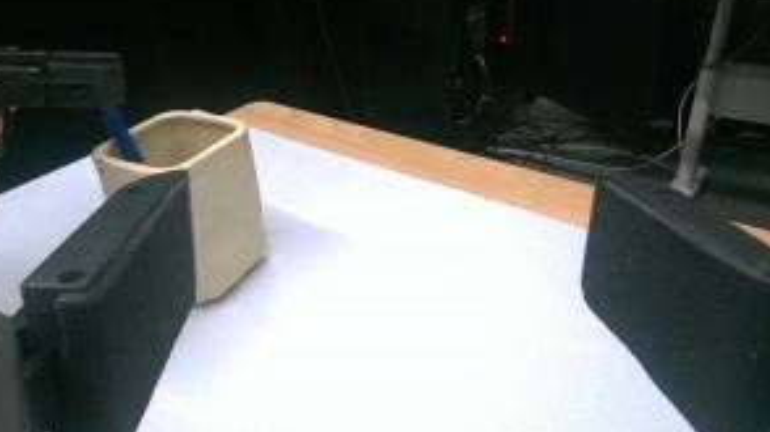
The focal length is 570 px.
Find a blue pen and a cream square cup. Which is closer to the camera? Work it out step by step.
Blue pen: pixel (113, 116), depth ≈ 34.8 cm
Cream square cup: pixel (189, 140), depth ≈ 41.9 cm
Compare the depths: 34.8 < 41.9
Closer: blue pen
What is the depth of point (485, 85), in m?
1.946
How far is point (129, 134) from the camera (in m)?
0.364
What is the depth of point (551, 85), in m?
2.120
